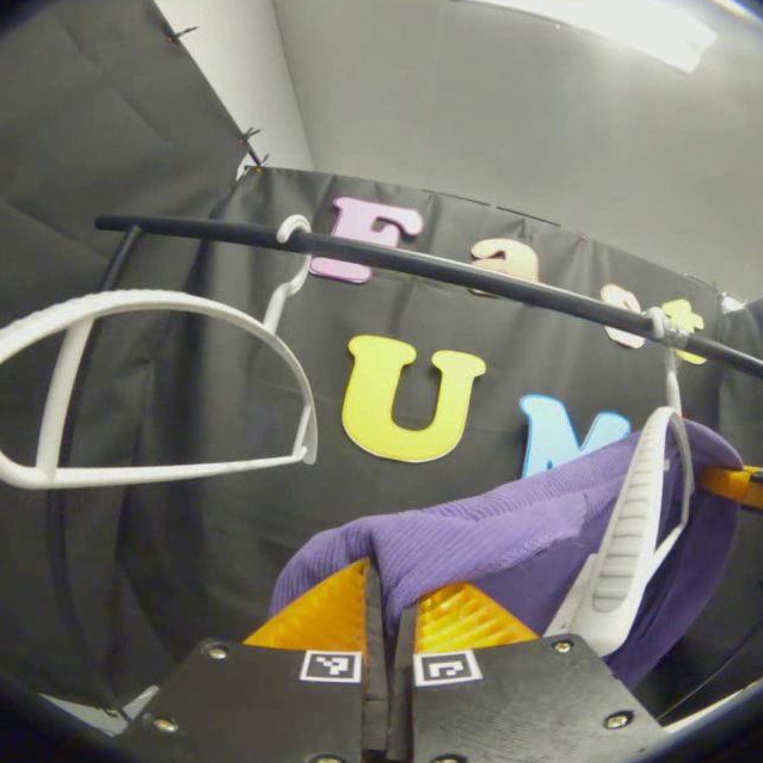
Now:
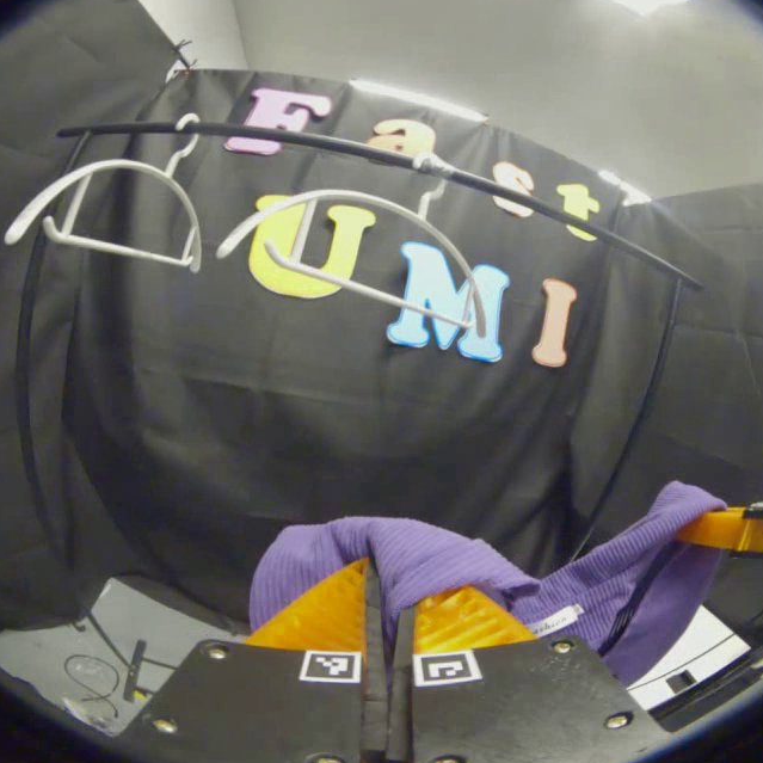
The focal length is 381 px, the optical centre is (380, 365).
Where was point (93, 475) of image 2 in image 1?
[143, 619]
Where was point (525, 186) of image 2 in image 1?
[632, 308]
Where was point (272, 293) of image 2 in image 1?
[372, 455]
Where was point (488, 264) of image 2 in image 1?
[608, 411]
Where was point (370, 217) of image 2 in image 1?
[481, 365]
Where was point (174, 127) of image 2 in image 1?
[274, 246]
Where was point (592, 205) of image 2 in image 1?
[697, 322]
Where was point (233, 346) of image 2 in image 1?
[324, 515]
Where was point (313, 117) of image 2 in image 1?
[404, 236]
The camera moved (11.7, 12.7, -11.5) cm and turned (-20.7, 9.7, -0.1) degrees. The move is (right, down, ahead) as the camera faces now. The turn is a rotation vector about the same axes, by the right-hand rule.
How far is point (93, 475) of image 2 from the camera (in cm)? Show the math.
Match in image 1: (143, 619)
Lens distortion: too large to triangulate
Estimated depth: about 86.0 cm
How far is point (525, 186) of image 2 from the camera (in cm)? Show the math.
Match in image 1: (632, 308)
Lens distortion: too large to triangulate
Estimated depth: about 100.4 cm
